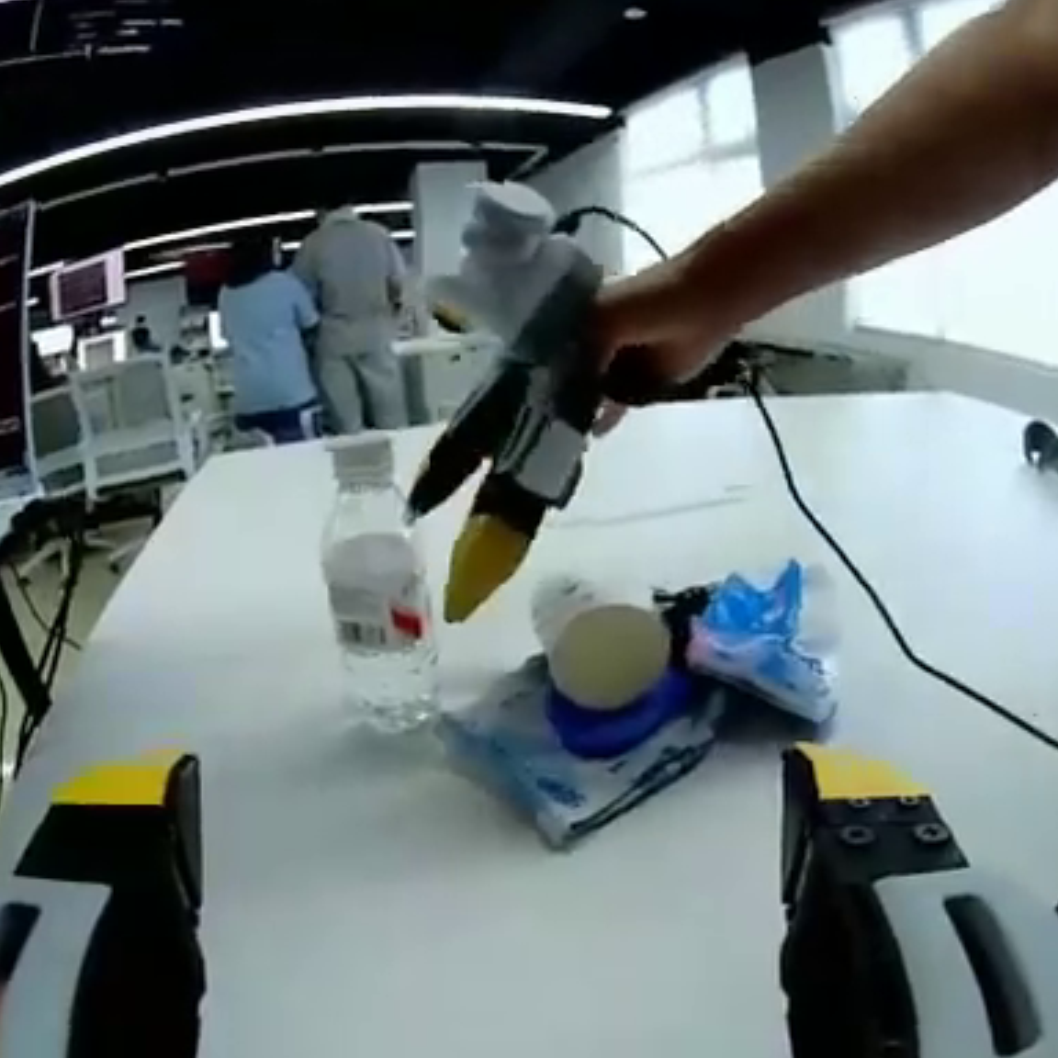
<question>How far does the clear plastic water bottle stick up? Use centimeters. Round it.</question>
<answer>17</answer>
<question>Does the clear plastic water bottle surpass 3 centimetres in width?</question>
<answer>yes</answer>
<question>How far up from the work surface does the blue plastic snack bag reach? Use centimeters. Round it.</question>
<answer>6</answer>
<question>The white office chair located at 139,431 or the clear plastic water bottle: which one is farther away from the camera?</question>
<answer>white office chair</answer>
